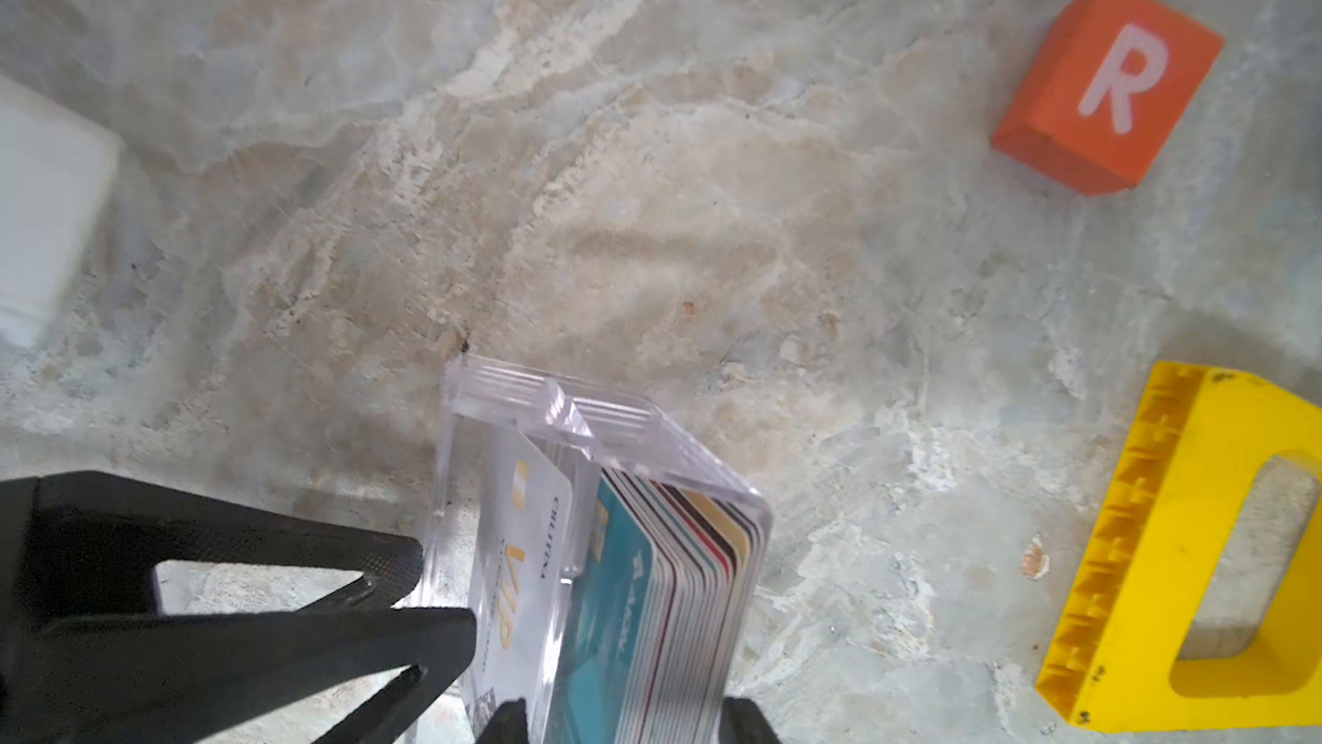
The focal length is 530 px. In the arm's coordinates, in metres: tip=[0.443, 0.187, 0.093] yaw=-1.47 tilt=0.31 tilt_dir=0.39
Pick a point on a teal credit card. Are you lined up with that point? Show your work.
Teal credit card: at (610, 591)
Spot straight below the gripper: (618, 726)
Error right in the picture ≈ -0.002 m
Error up in the picture ≈ 0.021 m
Picture right, in the arm's axes = (cos(yaw), sin(yaw)) = (cos(-1.47), sin(-1.47)) = (0.101, -0.995)
Picture up, in the arm's axes = (-sin(yaw), cos(yaw)) = (0.995, 0.101)
Move = error right × picture right + error up × picture up = -0.002 × (0.101, -0.995) + 0.021 × (0.995, 0.101) = (0.021, 0.004) m
New position = tip + move = (0.443, 0.187) + (0.021, 0.004) = (0.464, 0.191) m
Distance to move = √(0.021² + 0.004²) = 0.021 m
Lined up (within 0.02 m)? 0.021 ≥ 0.02, so no
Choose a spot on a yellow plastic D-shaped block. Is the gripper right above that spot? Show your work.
Yellow plastic D-shaped block: at (1104, 650)
Spot straight below the gripper: (618, 726)
Error right in the picture ≈ 0.127 m
Error up in the picture ≈ -0.014 m (measured in the arm's xy plane; from this camera angle, the point appears above the landing spot)
Picture right, in the arm's axes = (cos(yaw), sin(yaw)) = (cos(-1.47), sin(-1.47)) = (0.101, -0.995)
Picture up, in the arm's axes = (-sin(yaw), cos(yaw)) = (0.995, 0.101)
Move = error right × picture right + error up × picture up = 0.127 × (0.101, -0.995) + (-0.014) × (0.995, 0.101) = (-0.001, -0.128) m
New position = tip + move = (0.443, 0.187) + (-0.001, -0.128) = (0.442, 0.059) m
Distance to move = √((-0.001)² + (-0.128)²) = 0.128 m
Lined up (within 0.02 m)? 0.128 ≥ 0.02, so no
